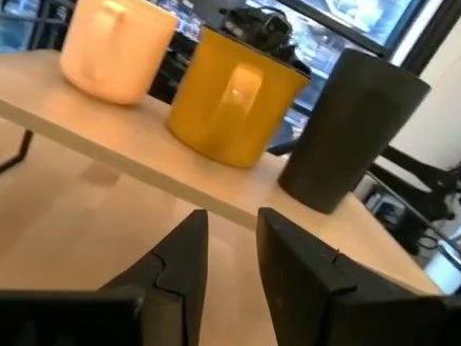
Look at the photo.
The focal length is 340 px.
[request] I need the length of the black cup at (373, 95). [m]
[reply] 0.130m
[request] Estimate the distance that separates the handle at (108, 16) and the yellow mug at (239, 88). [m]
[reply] 0.114m
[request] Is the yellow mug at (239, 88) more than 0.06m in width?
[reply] yep
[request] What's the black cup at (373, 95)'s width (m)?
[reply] 0.063m
